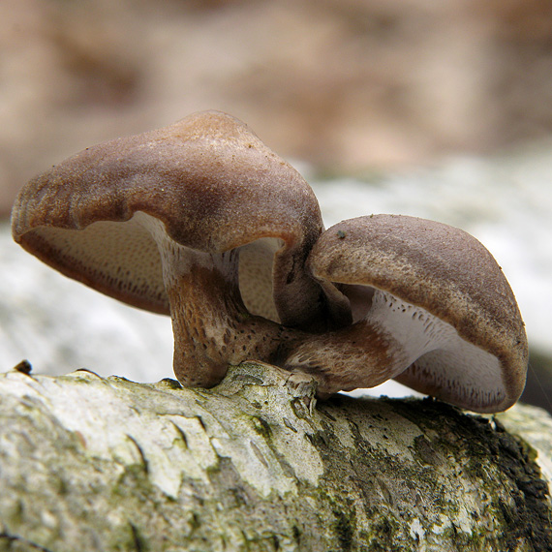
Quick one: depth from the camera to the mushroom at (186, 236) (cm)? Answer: 8.1 cm
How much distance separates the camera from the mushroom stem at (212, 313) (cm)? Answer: 9.1 cm
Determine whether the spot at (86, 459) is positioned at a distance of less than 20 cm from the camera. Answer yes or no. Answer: yes
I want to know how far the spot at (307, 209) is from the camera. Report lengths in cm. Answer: 8.5 cm
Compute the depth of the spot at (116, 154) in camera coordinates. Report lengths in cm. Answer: 8.3 cm
